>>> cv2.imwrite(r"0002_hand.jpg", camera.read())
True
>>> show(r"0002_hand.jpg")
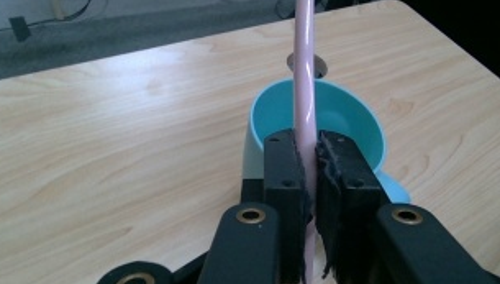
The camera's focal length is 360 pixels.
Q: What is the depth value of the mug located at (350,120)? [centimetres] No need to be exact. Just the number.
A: 26
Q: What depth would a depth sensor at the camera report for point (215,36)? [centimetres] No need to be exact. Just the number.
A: 43
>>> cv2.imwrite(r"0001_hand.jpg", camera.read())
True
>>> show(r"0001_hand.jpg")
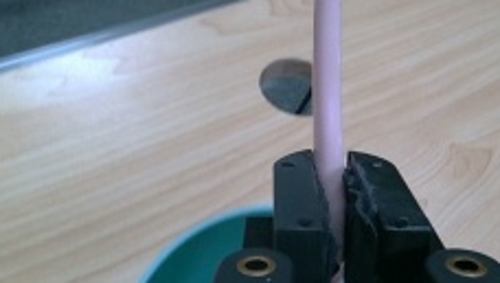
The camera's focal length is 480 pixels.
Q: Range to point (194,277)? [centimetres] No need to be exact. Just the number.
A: 14
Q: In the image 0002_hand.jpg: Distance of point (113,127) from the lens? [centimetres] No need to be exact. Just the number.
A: 32
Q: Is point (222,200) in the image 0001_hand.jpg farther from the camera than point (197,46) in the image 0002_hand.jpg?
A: no
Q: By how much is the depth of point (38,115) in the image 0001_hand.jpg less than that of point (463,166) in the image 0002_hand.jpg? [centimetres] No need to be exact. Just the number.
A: 8
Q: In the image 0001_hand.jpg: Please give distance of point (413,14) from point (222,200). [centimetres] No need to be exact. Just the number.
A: 23
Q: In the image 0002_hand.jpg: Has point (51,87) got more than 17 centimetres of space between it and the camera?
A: yes
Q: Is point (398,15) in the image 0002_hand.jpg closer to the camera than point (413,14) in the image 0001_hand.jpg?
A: no
